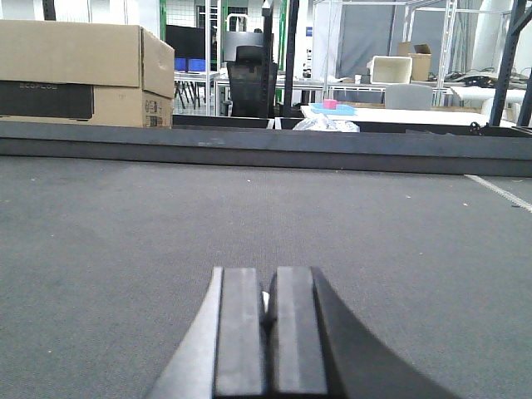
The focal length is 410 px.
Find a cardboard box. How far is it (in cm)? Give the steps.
Position in the image: (69, 72)
Opposite edges: (83, 123), (88, 23)
Span in pixels = sqrt((88 - 83)^2 + (123 - 23)^2) = 100 px
Physical span ≈ 21.0 cm
Distance = focal length * physical span / span in pixels = 410 * 21.0 / 100 = 86.1 cm
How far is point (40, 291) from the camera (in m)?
0.421
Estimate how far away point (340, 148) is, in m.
0.905
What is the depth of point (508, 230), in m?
0.616
